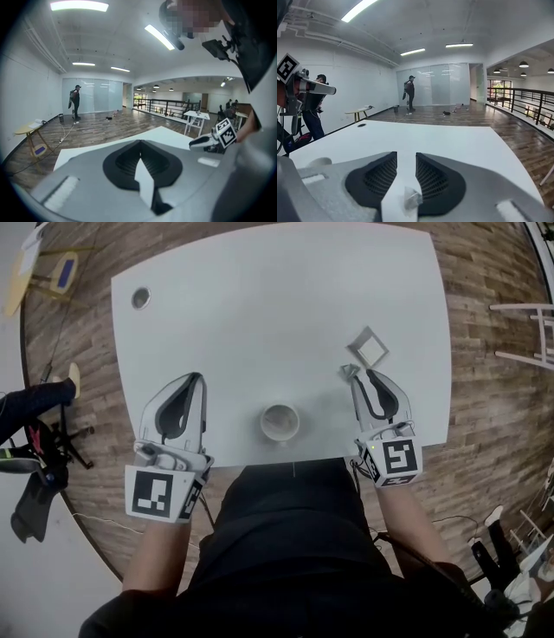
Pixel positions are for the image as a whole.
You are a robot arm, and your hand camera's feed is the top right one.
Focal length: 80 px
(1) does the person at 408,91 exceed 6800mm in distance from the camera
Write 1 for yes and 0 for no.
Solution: 0
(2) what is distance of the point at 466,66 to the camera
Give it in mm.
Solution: I'd say 3863mm.
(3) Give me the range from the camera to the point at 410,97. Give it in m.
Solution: Estimated at 3.732m.
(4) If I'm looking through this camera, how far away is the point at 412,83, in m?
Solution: About 3.532m from the camera.
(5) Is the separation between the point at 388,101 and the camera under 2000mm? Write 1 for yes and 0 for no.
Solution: 0
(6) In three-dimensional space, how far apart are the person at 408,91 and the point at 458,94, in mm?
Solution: About 2685mm apart.
